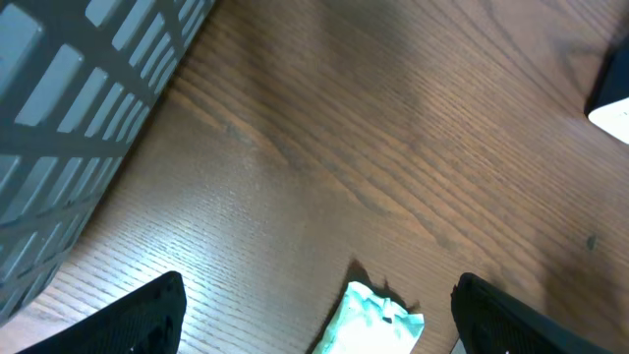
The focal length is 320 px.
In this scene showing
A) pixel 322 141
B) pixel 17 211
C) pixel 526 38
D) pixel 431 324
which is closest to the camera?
pixel 17 211

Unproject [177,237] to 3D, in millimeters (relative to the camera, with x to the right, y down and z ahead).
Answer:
(-112, 48, 256)

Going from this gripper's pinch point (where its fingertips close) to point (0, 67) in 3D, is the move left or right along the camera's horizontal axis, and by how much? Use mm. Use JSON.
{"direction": "left", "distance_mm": 78}

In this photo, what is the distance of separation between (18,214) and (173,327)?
8.4 centimetres

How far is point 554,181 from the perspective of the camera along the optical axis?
0.337 m

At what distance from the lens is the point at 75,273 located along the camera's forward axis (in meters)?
0.240

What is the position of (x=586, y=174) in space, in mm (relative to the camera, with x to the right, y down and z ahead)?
(295, -3, 346)

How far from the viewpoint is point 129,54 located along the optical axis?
0.144 meters

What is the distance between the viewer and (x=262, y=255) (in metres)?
0.271

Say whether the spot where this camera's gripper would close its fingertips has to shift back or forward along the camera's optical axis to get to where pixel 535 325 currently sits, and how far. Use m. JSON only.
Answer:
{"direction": "back", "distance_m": 0.033}

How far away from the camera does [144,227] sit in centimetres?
25.1

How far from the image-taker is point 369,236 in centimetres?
29.2

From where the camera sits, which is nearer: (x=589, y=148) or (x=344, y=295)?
(x=344, y=295)

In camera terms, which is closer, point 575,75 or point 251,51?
point 251,51

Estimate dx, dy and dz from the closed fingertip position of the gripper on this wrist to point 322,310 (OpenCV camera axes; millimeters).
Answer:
(6, 84, 187)

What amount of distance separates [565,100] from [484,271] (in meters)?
0.205

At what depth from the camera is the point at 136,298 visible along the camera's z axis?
76 mm

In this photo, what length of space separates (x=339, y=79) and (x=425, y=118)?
90mm

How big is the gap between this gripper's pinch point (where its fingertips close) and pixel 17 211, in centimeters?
11.7

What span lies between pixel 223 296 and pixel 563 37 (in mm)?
430

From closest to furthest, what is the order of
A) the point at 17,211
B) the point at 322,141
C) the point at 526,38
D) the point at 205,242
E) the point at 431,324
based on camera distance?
the point at 17,211
the point at 205,242
the point at 322,141
the point at 431,324
the point at 526,38

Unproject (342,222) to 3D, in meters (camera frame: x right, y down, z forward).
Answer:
(0.023, 0.040, 0.286)

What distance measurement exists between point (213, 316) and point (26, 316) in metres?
0.133

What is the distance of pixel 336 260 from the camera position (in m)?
0.285

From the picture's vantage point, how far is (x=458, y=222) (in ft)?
1.023

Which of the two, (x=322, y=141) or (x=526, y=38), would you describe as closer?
(x=322, y=141)

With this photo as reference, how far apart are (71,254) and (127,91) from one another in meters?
0.153
